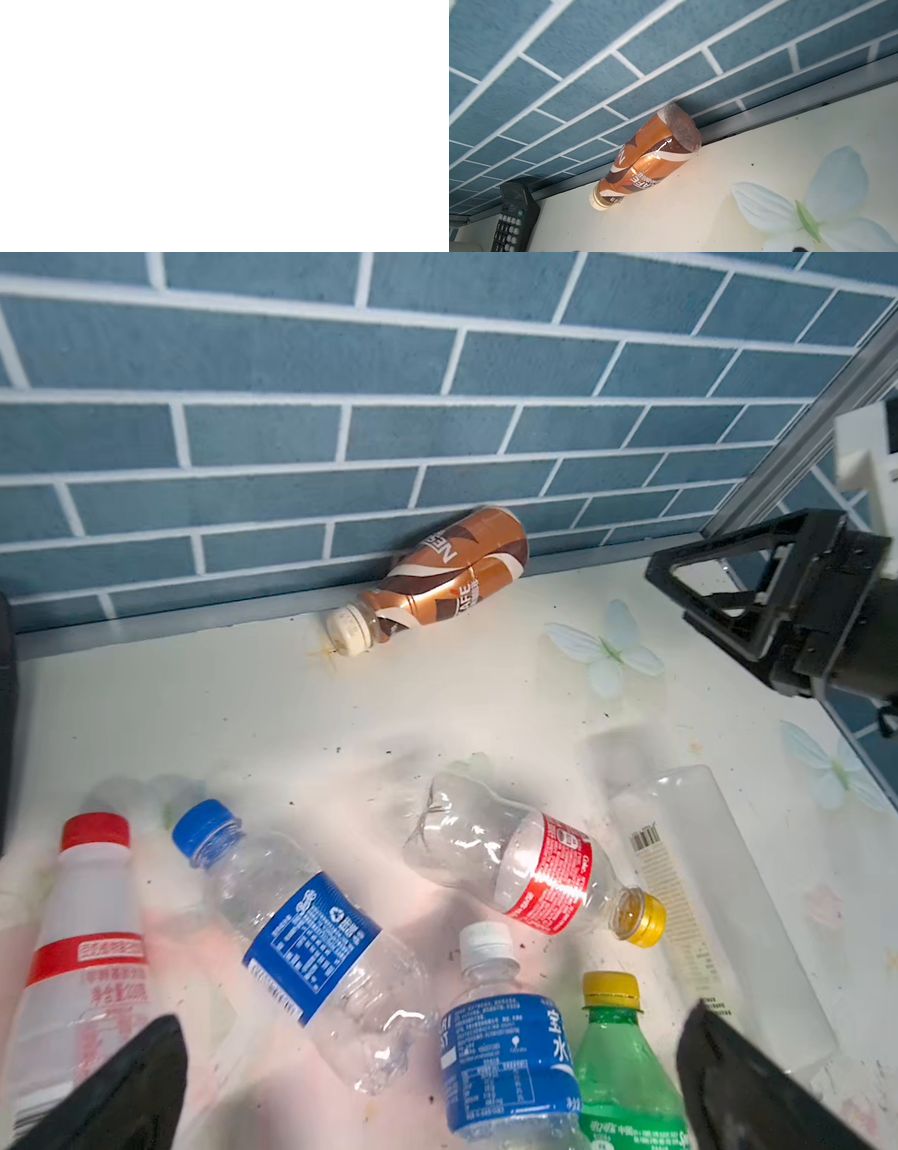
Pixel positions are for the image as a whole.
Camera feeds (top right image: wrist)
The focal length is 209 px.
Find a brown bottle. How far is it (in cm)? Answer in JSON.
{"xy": [649, 159], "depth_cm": 21.0}
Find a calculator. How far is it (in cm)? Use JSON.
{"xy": [513, 226], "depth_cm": 38.5}
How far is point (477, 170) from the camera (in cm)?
37.0
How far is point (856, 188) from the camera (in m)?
0.157
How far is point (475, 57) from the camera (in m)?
0.171
